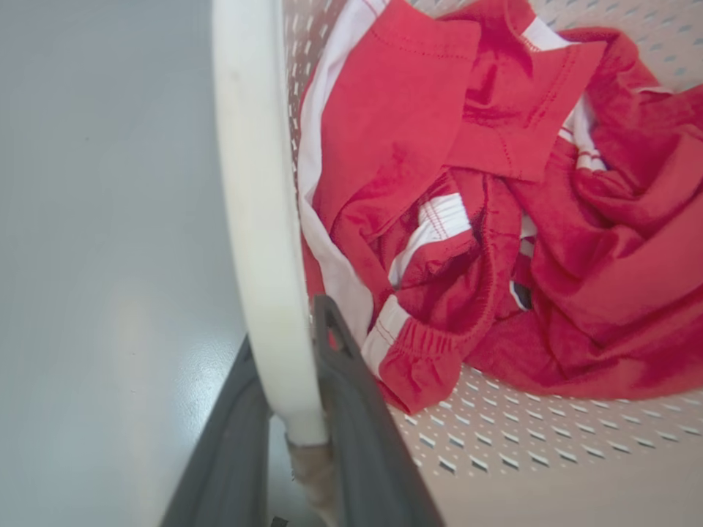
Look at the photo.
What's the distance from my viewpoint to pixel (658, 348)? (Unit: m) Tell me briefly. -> About 0.179m from the camera.
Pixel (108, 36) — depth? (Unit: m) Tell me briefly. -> About 0.289m.
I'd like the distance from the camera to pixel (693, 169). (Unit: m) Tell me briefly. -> Estimated at 0.181m.
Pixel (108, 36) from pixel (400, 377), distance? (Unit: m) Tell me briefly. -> Roughly 0.362m.
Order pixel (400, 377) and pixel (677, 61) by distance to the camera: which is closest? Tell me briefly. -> Pixel (400, 377), I think.
